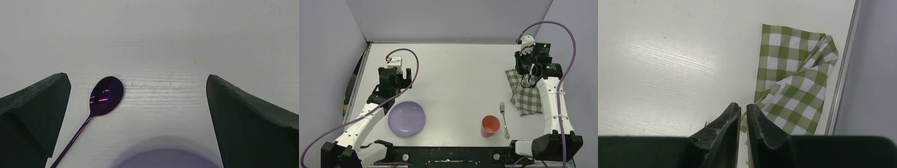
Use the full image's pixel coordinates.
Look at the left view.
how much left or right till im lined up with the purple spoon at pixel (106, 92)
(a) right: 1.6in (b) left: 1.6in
b
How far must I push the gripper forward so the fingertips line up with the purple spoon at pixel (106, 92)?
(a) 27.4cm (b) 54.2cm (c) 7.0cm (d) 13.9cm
c
